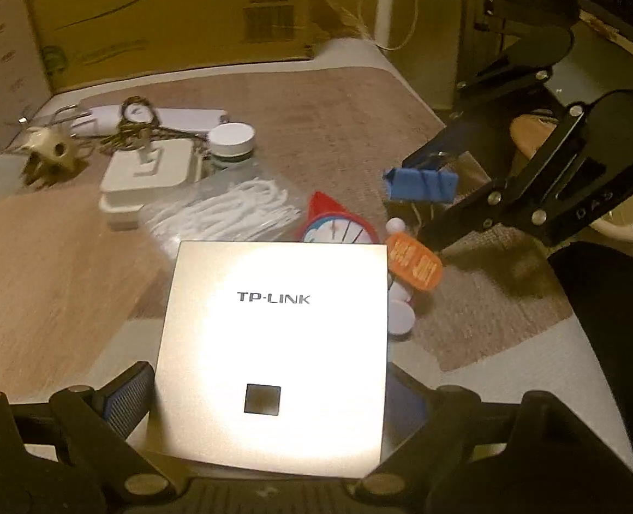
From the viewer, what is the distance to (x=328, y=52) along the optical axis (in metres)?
0.456

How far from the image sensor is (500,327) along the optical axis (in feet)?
0.646

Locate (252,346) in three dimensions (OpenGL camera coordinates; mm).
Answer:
(-22, -32, -140)

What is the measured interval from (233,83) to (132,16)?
142mm

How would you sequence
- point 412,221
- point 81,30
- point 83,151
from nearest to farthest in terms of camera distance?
point 412,221 < point 83,151 < point 81,30

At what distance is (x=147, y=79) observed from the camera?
397 millimetres

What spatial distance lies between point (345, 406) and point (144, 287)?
5.10 inches

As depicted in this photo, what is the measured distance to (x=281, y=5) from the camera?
381mm

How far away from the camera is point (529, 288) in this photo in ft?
0.702

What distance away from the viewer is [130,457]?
0.062 meters

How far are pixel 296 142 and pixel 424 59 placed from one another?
2.566 ft

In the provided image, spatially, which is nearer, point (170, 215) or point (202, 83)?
point (170, 215)

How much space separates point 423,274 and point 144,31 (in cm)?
39.2

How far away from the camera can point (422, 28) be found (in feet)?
2.762

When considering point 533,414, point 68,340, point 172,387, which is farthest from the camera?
point 68,340

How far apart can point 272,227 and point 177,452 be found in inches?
4.89

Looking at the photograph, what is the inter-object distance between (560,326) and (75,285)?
0.898ft

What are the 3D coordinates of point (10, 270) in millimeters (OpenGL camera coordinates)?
(-190, -7, -202)

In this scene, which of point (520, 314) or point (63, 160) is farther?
point (63, 160)

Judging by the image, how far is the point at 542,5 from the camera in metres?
0.798

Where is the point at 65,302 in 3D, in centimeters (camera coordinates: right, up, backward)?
(-13.6, -2.4, -19.0)

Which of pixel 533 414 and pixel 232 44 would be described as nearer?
pixel 533 414

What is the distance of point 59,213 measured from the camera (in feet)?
0.790
